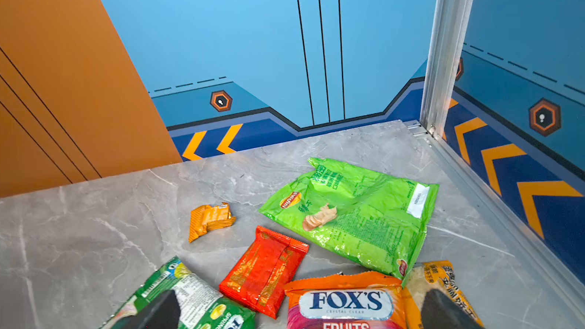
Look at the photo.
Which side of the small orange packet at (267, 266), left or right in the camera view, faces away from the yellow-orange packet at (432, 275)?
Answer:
left
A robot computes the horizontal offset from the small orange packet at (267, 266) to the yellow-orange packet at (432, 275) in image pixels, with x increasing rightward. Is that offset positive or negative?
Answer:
positive
